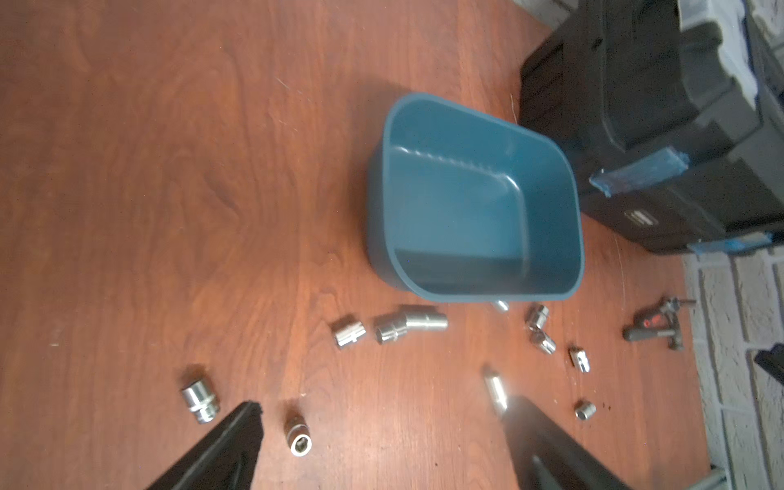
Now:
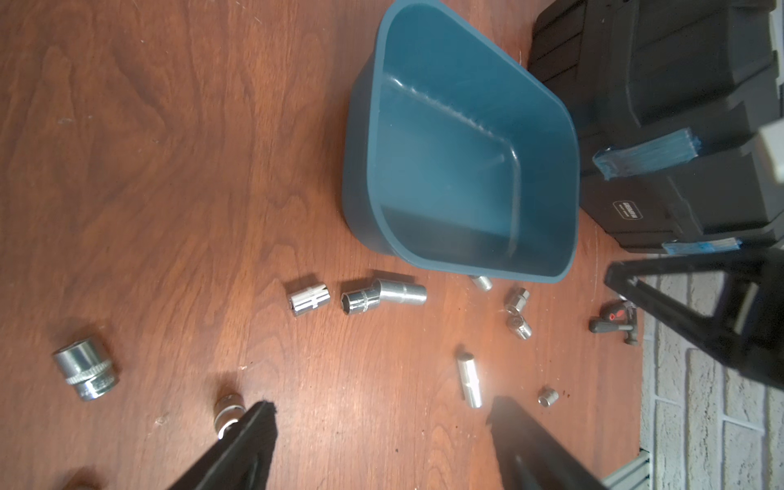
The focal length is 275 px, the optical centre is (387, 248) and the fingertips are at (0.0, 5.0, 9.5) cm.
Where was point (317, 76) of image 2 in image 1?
[341, 159]
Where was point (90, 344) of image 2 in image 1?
[202, 382]
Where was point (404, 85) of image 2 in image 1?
[409, 150]
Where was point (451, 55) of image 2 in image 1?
[445, 125]
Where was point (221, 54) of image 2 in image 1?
[272, 160]
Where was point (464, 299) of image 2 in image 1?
[484, 321]
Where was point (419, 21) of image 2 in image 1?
[416, 111]
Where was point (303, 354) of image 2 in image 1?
[348, 381]
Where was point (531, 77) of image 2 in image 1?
[517, 127]
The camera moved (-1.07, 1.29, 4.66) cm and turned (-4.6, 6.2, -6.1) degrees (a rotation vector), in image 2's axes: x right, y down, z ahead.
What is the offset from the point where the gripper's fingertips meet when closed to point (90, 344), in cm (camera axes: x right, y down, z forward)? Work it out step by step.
Same point in image 1: (202, 382)
Lens distortion: small
Without the rotation = (202, 382) rotated by (4.6, -6.2, 6.1) degrees = (149, 343)
Parallax in x = 149 - 90 = 59 px
Pixels from centre = 149 - 387 = -238 px
Depth = (focal length * move right - pixels from centre * move ahead) / parallax = (275 * (-1.07) - (-238) * 4.66) / 59 = (-294.25 - (-1109.08)) / 59 = 814.83 / 59 = 13.8 cm
Right of the camera: about -15.0 cm
Down from the camera: about 4.5 cm
Offset = (right, down, depth) - fingertips = (-15.0, 4.5, 13.8) - (0.0, 5.0, 9.5) = (-15.0, -0.5, 4.3) cm
Between the fingers? no
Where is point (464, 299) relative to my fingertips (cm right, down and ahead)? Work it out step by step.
Same point in image 1: (484, 321)
Lens distortion: small
Without the rotation = (484, 321) rotated by (4.6, -6.2, 6.1) degrees = (444, 304)
Parallax in x = 444 - 464 = -20 px
Pixels from centre = 444 - 387 = 57 px
Depth = (focal length * move right - pixels from centre * move ahead) / parallax = (275 * (-1.07) - 57 * 4.66) / (-20) = (-294.25 - 265.62) / (-20) = -559.87 / (-20) = 28.0 cm
Right of the camera: about 7.8 cm
Down from the camera: about 4.9 cm
Offset = (right, down, depth) - fingertips = (7.8, 4.9, 28.0) - (0.0, 5.0, 9.5) = (7.8, -0.1, 18.5) cm
Between the fingers? no
